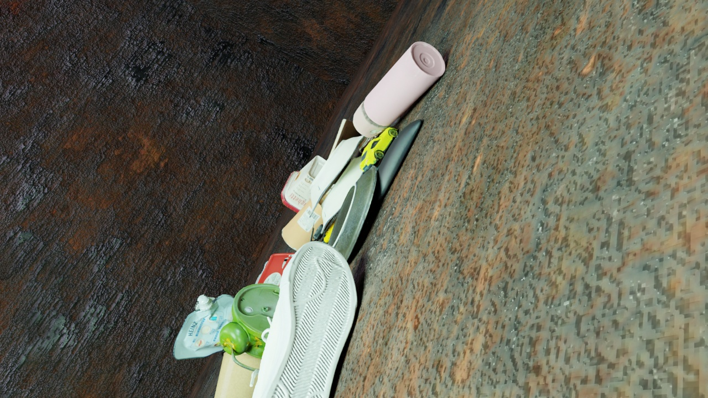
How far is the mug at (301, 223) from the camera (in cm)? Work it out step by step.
Opposite edges: (321, 204), (285, 243)
Physical span across the line of sight: about 11.4 cm
Span in the image = sqrt((321 - 285)^2 + (243 - 204)^2) = 53 px
Focal length: about 510 px
Depth = focal length * physical span / span in the image = 510 * 11.4 / 53 = 109.7 cm
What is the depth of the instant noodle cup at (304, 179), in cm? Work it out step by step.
Opposite edges: (317, 155), (290, 209)
Physical span across the line of sight: about 14.7 cm
Span in the image = sqrt((317 - 290)^2 + (209 - 155)^2) = 60 px
Depth = focal length * physical span / span in the image = 510 * 14.7 / 60 = 125.0 cm
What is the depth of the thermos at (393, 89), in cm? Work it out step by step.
Opposite edges: (436, 49), (356, 130)
Physical span across the line of sight: about 19.1 cm
Span in the image = sqrt((436 - 356)^2 + (130 - 49)^2) = 114 px
Depth = focal length * physical span / span in the image = 510 * 19.1 / 114 = 85.4 cm
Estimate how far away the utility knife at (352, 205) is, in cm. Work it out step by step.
Opposite edges: (377, 169), (329, 245)
Physical span across the line of sight: about 16.2 cm
Span in the image = sqrt((377 - 329)^2 + (245 - 169)^2) = 90 px
Depth = focal length * physical span / span in the image = 510 * 16.2 / 90 = 91.8 cm
